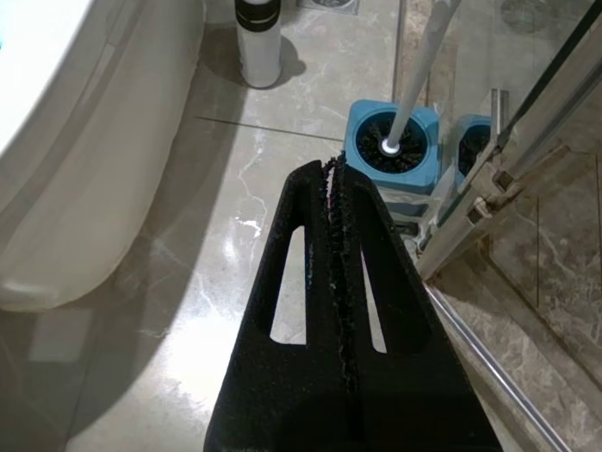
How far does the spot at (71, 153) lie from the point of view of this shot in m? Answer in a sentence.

The picture puts the spot at (71, 153) at a depth of 0.477m.

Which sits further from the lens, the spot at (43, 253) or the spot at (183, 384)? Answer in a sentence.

Between the spot at (183, 384) and the spot at (43, 253), the more distant from the lens is the spot at (183, 384).

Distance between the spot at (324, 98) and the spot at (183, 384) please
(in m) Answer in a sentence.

The distance separating the spot at (324, 98) and the spot at (183, 384) is roughly 0.454m.

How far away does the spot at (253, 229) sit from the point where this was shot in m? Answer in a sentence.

From the viewpoint of this photo, the spot at (253, 229) is 0.758m away.

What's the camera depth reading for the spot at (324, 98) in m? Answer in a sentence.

The camera sees the spot at (324, 98) at a depth of 0.843m.

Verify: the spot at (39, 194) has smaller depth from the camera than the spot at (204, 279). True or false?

true

